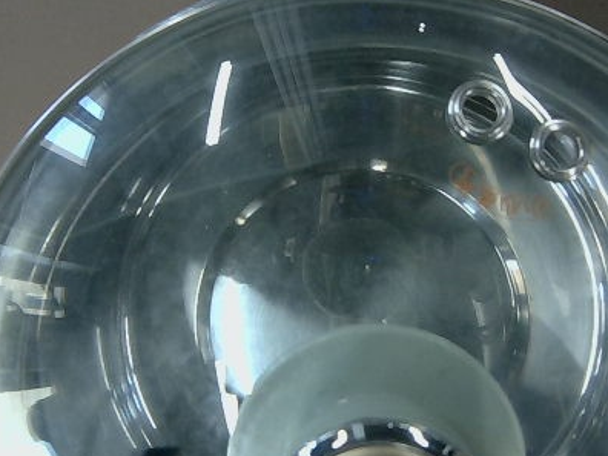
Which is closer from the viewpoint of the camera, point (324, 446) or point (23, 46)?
point (324, 446)

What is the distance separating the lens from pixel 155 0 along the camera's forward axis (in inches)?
12.42

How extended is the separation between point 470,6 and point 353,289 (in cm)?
12.8

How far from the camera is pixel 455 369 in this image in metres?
0.16

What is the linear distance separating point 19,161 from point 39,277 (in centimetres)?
4.0

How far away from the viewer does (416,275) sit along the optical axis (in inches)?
10.89

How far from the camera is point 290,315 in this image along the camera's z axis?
11.02 inches

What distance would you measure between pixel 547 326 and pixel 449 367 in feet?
0.40

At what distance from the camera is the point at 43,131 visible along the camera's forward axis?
190mm

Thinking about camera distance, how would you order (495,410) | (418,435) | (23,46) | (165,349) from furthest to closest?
(23,46) → (165,349) → (495,410) → (418,435)

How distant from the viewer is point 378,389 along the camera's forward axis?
148 mm

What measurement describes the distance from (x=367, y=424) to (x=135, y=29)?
0.24 metres

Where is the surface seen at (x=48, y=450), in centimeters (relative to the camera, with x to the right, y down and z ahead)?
(-7.8, 6.8, 22.6)

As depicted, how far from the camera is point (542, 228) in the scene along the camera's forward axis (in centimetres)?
24.8

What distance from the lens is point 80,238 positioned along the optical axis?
221 millimetres

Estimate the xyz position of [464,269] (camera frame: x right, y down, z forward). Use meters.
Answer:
(0.062, 0.016, 0.272)

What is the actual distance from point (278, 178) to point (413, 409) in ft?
0.44

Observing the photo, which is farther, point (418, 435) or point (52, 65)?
point (52, 65)

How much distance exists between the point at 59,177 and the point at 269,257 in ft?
0.32

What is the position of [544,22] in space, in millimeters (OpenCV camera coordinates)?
(63, -54, 180)

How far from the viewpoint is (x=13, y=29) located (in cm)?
32.2

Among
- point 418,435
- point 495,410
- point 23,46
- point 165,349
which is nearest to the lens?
point 418,435

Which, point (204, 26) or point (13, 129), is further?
point (13, 129)
